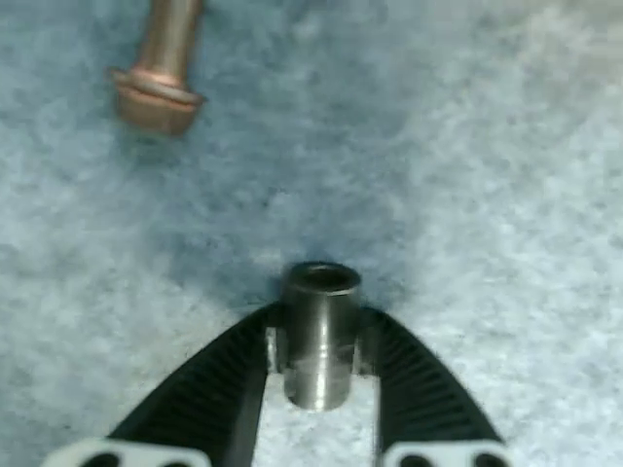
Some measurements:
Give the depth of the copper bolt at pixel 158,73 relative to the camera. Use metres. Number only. 0.087
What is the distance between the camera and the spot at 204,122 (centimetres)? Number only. 10.1
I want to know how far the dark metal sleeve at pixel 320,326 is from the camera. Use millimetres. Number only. 102
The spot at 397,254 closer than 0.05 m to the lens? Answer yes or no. no
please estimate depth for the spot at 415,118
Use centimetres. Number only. 10.1
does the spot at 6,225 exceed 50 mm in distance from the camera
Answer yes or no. yes
